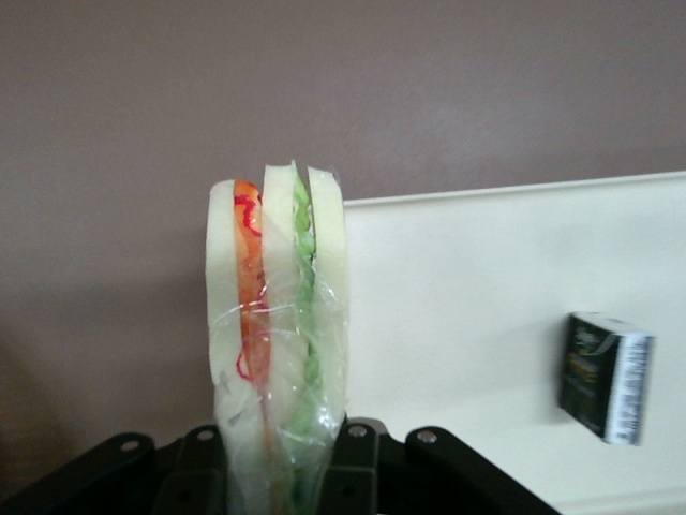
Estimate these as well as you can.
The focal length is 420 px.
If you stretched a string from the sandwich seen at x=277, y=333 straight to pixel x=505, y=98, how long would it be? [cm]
Estimated: 25.3 cm.

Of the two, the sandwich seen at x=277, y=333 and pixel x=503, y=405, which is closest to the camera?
The sandwich seen at x=277, y=333, it seems.

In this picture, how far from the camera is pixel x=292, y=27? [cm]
Roughly 27.3 cm from the viewpoint.

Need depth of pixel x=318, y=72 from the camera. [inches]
I'd estimate 10.9 in.

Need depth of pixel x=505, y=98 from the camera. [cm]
Roughly 28.6 cm.

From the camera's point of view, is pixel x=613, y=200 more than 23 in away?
No

